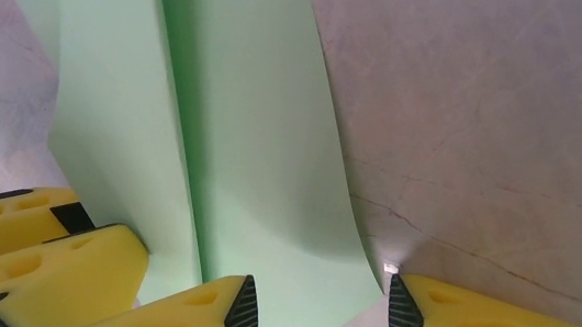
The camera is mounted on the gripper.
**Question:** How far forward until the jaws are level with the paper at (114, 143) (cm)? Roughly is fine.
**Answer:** 4

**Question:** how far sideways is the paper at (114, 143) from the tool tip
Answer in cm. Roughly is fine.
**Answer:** 6 to the left

